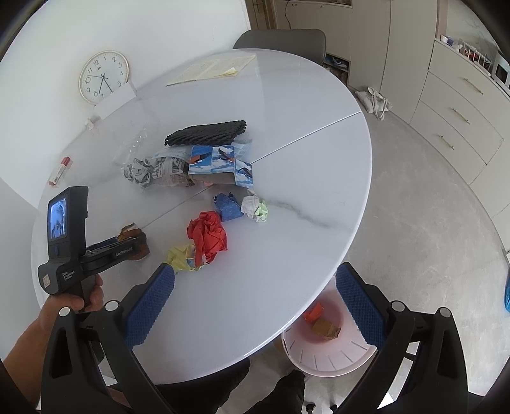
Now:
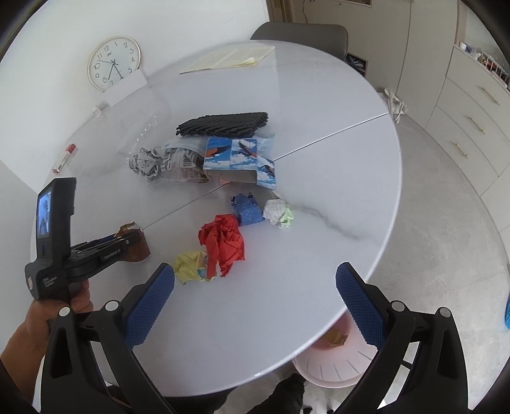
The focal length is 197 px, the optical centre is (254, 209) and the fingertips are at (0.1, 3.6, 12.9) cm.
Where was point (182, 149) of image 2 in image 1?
[171, 158]
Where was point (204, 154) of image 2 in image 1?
[189, 161]
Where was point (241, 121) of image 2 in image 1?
[221, 129]
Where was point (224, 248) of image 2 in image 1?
[207, 239]
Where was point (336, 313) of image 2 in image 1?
[313, 293]
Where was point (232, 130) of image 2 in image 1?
[213, 139]
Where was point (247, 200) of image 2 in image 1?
[226, 198]
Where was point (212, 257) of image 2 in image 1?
[199, 248]
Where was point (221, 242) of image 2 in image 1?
[205, 234]
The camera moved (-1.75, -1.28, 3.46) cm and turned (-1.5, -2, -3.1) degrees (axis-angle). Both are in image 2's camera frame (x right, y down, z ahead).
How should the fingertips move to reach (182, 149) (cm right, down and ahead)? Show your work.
Match in image 1: (171, 158)
Lens distortion: small
With the camera's turn undone = (171, 158) rotated by (1.5, 2, 3.1) degrees = (181, 149)
Disparity in x = 181 − 182 = -1 px, too small to triangulate
Estimated depth ≈ 26.9 cm
Right of the camera ≈ -10.6 cm
Down from the camera ≈ -8.9 cm
From the fingertips = (right, down, depth) − fingertips = (-10.6, -8.9, 26.9) − (0.1, 3.6, 12.9) = (-10.7, -12.5, 14.0) cm
Between the fingers? no
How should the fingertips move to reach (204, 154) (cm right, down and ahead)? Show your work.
Match in image 1: (189, 161)
Lens distortion: small
With the camera's turn undone = (189, 161) rotated by (1.5, 2, 3.1) degrees = (199, 153)
Disparity in x = 199 − 204 = -5 px, too small to triangulate
Estimated depth ≈ 28.3 cm
Right of the camera ≈ -7.6 cm
Down from the camera ≈ -8.4 cm
From the fingertips = (right, down, depth) − fingertips = (-7.6, -8.4, 28.3) − (0.1, 3.6, 12.9) = (-7.7, -12.0, 15.4) cm
Between the fingers? no
